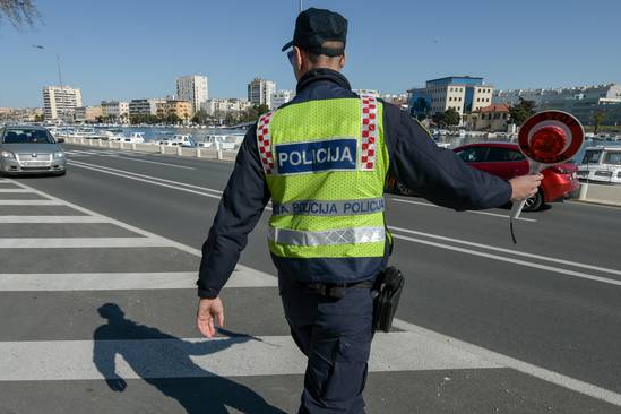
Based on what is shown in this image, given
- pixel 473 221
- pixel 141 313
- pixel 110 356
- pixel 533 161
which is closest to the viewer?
pixel 533 161

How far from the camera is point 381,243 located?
1.81 meters

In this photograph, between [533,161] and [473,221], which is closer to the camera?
[533,161]

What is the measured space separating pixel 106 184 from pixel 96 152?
1835 centimetres

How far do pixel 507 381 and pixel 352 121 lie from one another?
2.37 meters

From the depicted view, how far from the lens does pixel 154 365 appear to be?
3.09 metres

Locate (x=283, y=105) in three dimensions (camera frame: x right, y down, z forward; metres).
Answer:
(-0.11, -0.41, 1.76)

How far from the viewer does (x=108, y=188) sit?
40.8ft

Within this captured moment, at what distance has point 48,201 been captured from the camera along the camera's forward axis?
32.2 ft

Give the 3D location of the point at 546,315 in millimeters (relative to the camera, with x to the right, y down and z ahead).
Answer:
(2308, 1057, 4242)

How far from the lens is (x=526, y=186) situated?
186 cm

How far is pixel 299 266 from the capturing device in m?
1.76

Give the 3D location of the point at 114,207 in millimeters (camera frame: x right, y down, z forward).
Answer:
(-4398, 13, 9514)

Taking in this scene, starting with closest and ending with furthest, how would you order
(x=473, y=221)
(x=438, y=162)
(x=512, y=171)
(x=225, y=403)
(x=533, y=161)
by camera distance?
(x=438, y=162) < (x=533, y=161) < (x=225, y=403) < (x=473, y=221) < (x=512, y=171)

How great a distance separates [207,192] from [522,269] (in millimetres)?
8772

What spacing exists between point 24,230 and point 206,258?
22.9ft

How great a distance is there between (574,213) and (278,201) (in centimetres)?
1108

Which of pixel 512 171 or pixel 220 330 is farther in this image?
pixel 512 171

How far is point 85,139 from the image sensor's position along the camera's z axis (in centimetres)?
4033

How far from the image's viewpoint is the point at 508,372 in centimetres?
313

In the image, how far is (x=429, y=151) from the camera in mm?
1706

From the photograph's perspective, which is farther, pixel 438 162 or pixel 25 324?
pixel 25 324

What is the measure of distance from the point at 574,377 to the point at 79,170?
1793cm
